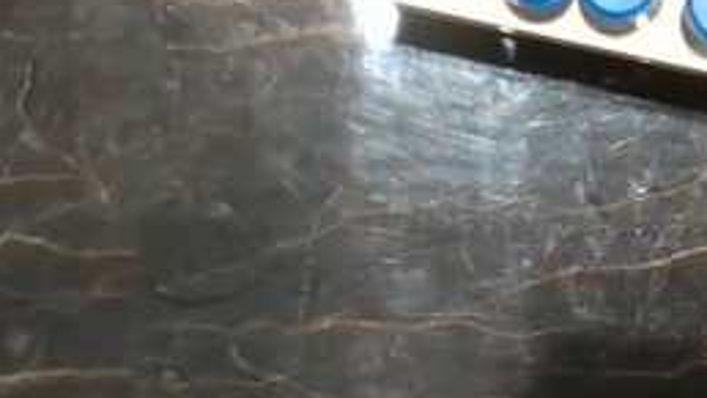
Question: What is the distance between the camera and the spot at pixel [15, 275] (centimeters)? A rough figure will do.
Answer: 45 centimeters

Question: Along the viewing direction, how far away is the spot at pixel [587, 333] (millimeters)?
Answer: 420 millimeters

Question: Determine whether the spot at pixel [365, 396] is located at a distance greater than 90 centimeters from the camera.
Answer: No

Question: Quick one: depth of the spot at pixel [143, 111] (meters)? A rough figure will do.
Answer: 0.44 meters

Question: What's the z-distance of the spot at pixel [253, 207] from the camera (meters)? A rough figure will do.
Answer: 0.43 meters

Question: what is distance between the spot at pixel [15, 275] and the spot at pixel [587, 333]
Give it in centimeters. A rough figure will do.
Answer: 20 centimeters

